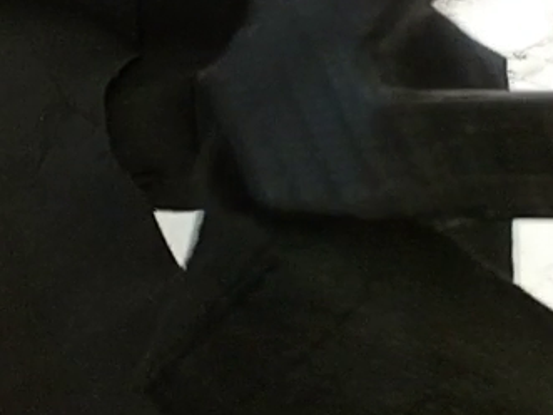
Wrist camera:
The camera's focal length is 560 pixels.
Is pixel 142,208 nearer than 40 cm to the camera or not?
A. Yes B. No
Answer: A
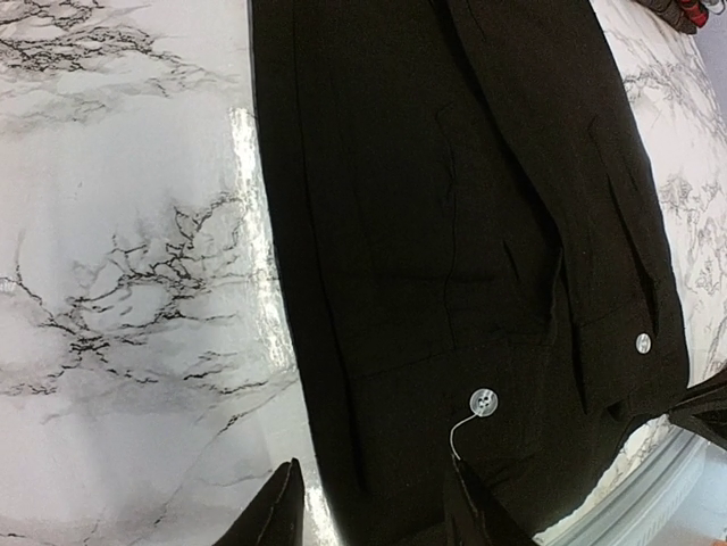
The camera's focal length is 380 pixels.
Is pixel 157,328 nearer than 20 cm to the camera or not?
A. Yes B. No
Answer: A
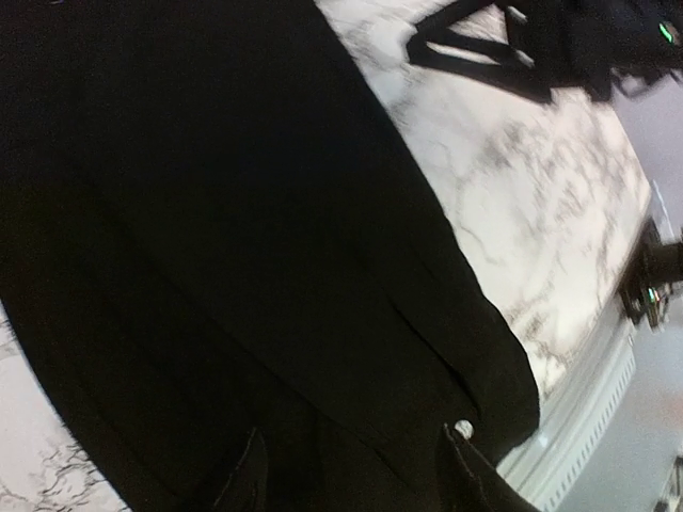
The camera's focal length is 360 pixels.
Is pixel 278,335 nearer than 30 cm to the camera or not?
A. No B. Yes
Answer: B
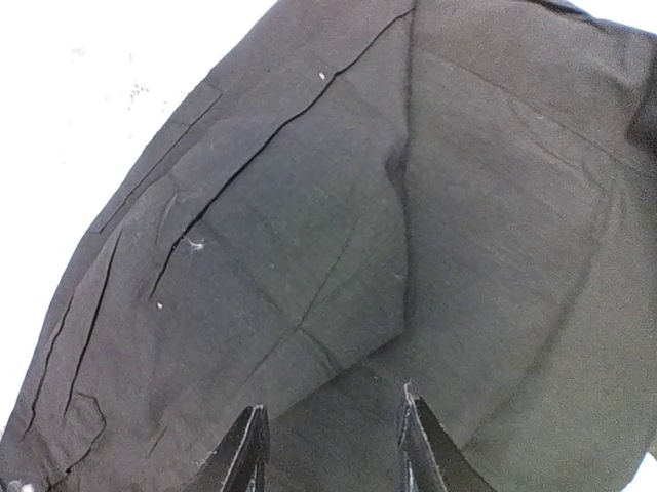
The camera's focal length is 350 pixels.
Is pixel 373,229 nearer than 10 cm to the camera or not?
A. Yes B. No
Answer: B
